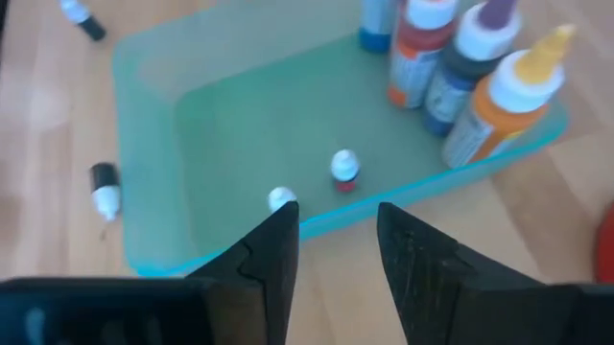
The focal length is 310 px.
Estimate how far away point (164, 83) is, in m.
0.29
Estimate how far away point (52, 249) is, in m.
0.25
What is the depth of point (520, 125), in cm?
15.7
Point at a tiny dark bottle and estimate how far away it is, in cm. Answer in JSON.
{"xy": [78, 14], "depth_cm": 30.8}
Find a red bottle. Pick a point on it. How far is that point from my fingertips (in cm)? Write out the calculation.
Where the fingertips would meet: at (335, 225), depth ≈ 10.9 cm
Red bottle: at (427, 22), depth ≈ 17.7 cm
Forward = object depth − fingertip depth = 17.7 − 10.9 = 6.8 cm
Right of the fingertips ≈ 5.9 cm
Down from the fingertips ≈ -10.4 cm
Straight-line distance = √(forward² + right² + down²) = √(6.8² + 5.9² + (-10.4)²) = 13.8 cm
